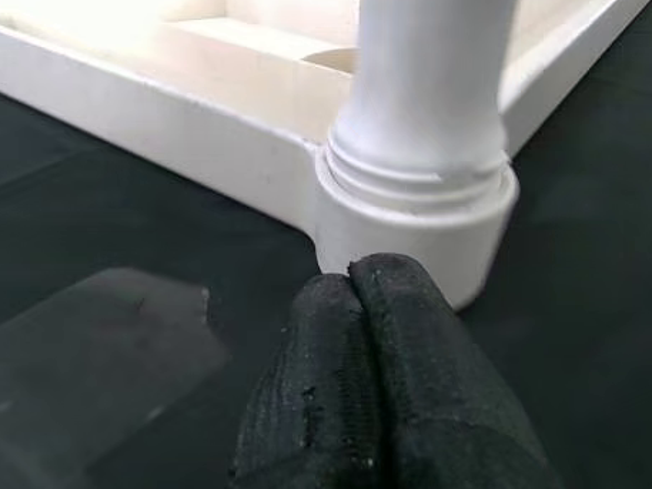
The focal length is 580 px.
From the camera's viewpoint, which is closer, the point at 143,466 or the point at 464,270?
the point at 143,466

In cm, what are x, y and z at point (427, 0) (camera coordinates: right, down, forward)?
(2.0, -4.9, 11.5)

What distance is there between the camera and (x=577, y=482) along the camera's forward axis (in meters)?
0.120

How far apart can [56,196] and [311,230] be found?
0.309ft

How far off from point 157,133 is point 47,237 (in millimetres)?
49

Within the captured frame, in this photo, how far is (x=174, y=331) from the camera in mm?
150

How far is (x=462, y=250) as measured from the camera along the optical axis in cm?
14.2

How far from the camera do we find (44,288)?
16.1 cm

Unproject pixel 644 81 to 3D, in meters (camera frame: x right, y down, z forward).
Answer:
(0.168, -0.086, 0.304)

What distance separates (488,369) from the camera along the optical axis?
68 millimetres

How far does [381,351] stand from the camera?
0.228 ft

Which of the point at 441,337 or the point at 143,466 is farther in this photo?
the point at 143,466

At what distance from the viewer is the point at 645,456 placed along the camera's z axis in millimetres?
126

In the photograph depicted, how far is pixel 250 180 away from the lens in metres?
0.180

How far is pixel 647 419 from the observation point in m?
0.134

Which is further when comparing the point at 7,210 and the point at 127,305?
the point at 7,210

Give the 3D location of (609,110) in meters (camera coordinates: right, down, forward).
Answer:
(0.134, -0.063, 0.272)

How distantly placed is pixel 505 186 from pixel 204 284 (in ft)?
0.283

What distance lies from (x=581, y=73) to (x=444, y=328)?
0.817ft

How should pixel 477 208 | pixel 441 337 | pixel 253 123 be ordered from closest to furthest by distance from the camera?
pixel 441 337 < pixel 477 208 < pixel 253 123

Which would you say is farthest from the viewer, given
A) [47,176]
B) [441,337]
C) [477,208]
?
[47,176]

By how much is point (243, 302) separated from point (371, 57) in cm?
7.4

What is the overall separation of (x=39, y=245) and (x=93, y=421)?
72mm
